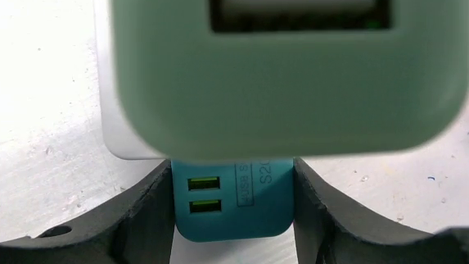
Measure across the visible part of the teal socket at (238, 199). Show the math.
Real size ≈ 4.7 cm
Opposite edges: (174, 201), (293, 199)
Size in the image = sqrt((293 - 174)^2 + (201 - 199)^2) = 119 px
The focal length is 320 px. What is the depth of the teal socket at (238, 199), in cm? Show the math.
Distance from the camera = focal length * real size / size in the image = 320 * 4.7 / 119 = 12.6 cm
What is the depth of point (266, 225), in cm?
12.8
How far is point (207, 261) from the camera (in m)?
0.160
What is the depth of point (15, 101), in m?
0.135
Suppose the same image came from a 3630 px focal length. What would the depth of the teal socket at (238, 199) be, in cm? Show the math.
Distance from the camera = focal length * real size / size in the image = 3630 * 4.7 / 119 = 143.4 cm
